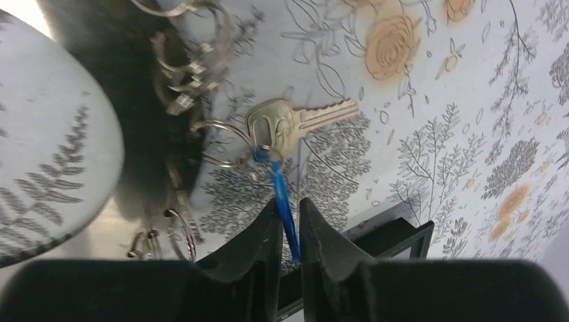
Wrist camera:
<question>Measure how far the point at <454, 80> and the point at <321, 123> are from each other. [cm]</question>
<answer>Approx. 8.1 centimeters.</answer>
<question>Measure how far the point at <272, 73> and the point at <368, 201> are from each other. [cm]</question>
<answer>Approx. 10.5 centimeters.</answer>
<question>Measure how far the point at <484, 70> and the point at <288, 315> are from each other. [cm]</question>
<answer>Approx. 17.1 centimeters.</answer>
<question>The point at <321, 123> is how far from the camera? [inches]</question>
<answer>Approx. 5.6 inches.</answer>
